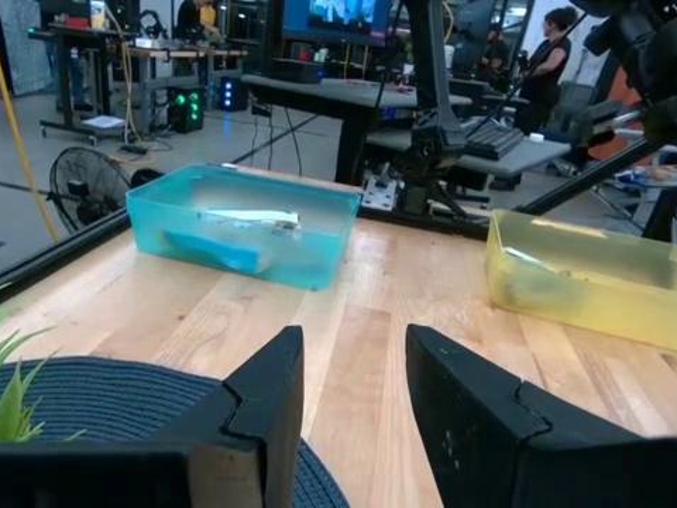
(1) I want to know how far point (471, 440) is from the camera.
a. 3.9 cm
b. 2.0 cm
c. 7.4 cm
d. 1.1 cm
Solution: c
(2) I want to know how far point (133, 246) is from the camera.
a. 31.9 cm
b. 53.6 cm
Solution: b
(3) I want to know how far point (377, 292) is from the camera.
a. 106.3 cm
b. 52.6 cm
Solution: b
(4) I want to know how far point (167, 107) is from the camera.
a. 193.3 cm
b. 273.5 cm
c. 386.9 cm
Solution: c
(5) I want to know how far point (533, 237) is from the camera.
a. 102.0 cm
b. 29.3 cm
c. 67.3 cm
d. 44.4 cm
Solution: c
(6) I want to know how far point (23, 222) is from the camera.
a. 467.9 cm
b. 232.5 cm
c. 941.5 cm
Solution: b
